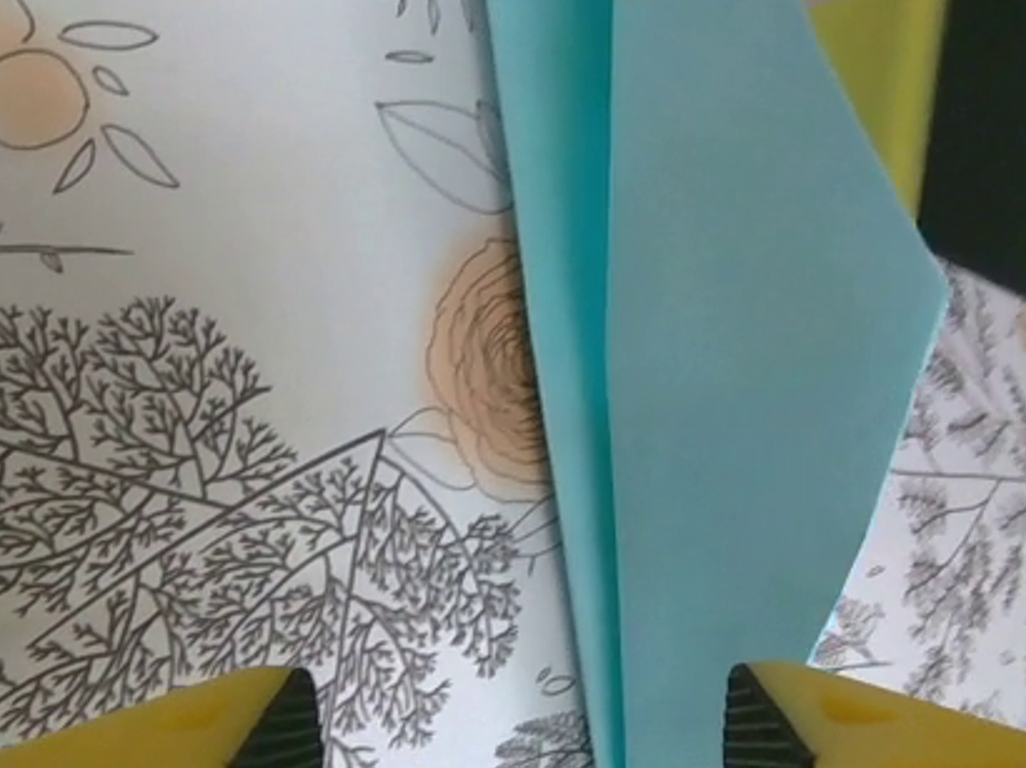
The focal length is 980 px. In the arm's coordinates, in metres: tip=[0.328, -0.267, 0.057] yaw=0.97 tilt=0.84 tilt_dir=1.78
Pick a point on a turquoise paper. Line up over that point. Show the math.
Turquoise paper: pixel (736, 291)
Going straight down, the gripper lands at: (323, 646)
Offset right in the picture: about 0.046 m
Offset up in the picture: about 0.046 m
Picture right, in the arm's axes = (cos(yaw), sin(yaw)) = (cos(0.97), sin(0.97)) = (0.565, 0.825)
Picture up, in the arm's axes = (-sin(yaw), cos(yaw)) = (-0.825, 0.565)
Move = offset right * picture right + offset up * picture up = 0.046 * (0.565, 0.825) + 0.046 * (-0.825, 0.565) = (-0.012, 0.064) m
Goal = tip + move = (0.328, -0.267) + (-0.012, 0.064) = (0.316, -0.203) m
Length of the move = sqrt((-0.012)^2 + 0.064^2) = 0.065 m
Lined up already (within 0.02 m)? 0.065 >= 0.02, so no
